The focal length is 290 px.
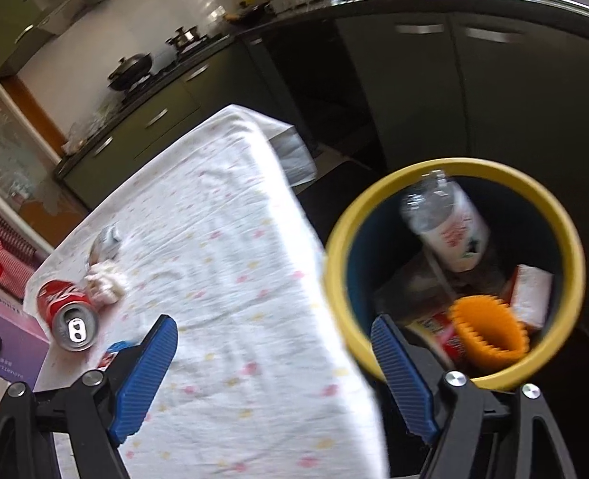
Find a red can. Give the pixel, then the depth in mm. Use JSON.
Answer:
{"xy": [66, 315], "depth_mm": 225}

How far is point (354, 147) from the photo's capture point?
1.206 meters

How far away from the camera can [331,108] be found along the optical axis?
111.6 centimetres

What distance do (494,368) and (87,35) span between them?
7.581 feet

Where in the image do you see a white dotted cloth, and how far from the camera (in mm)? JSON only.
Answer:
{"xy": [230, 289], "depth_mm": 223}

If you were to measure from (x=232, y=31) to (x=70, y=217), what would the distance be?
4.651ft

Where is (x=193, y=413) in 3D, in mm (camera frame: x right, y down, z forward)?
(-66, 117, 163)

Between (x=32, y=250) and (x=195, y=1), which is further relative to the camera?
(x=195, y=1)

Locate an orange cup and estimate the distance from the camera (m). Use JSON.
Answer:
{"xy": [489, 327], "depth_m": 0.170}

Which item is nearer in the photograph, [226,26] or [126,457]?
[126,457]

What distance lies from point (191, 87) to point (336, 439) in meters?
1.625

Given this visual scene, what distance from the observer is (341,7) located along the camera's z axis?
23.25 inches

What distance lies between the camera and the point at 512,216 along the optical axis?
9.21 inches

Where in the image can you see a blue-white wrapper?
(116,351)

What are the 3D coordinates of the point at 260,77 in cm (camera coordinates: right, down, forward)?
(-17.6, -91.2, 146.0)

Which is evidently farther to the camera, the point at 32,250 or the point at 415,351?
the point at 32,250

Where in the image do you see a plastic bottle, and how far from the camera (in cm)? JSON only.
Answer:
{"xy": [448, 227], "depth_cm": 24.6}

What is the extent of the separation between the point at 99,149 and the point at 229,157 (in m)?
1.362

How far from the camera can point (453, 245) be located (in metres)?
0.252

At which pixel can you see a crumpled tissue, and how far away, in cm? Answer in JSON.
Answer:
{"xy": [107, 284], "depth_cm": 26.9}

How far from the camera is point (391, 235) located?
0.310m

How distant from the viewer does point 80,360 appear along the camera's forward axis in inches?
9.68

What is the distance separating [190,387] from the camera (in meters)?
0.178
